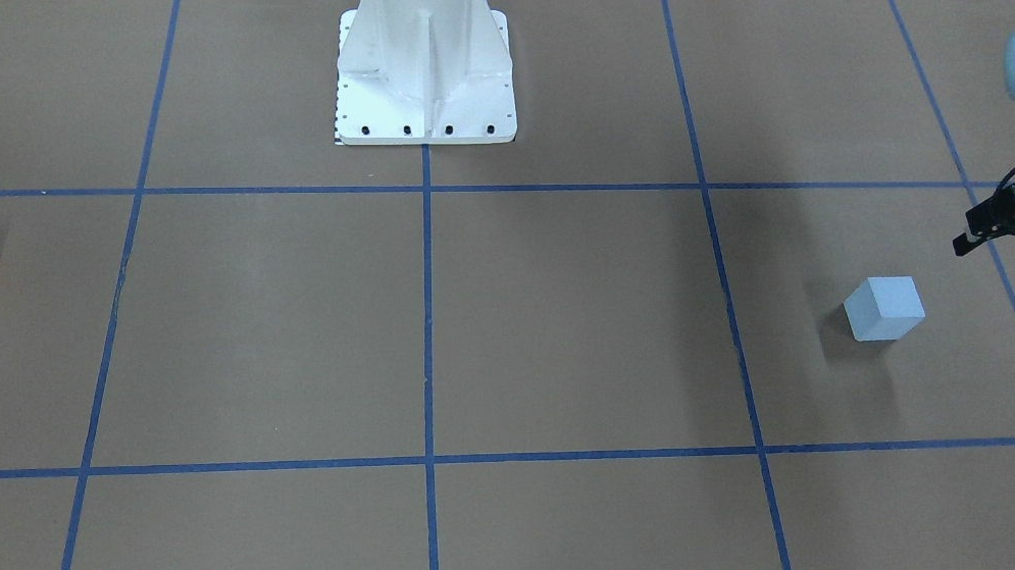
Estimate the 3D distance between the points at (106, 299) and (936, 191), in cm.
117.4
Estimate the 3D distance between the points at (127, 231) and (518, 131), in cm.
56.5
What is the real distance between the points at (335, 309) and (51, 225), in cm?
40.1
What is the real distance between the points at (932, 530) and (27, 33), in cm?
143.1
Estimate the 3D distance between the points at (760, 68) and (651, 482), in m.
0.72
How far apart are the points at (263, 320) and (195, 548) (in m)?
0.29
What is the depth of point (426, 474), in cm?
82.6
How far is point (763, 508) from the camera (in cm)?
83.2
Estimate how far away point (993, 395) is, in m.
0.91
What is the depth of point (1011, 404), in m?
0.90
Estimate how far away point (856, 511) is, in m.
0.84
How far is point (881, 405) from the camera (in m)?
0.89
